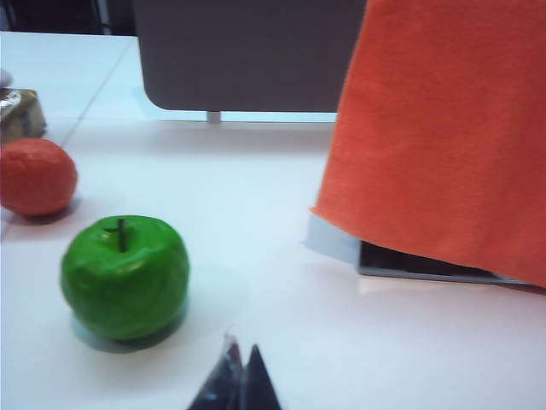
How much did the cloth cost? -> Can't tell from the photo.
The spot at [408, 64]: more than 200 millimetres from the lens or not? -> Yes
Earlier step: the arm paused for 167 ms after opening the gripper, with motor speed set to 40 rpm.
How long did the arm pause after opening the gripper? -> The arm paused for 167 ms.
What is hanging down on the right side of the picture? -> An orange-red cloth.
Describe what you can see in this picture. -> A green apple and a round red object sit on a white table, with an orange-red cloth hanging on the right, a dark panel at the back and the gripper's tips at the bottom.
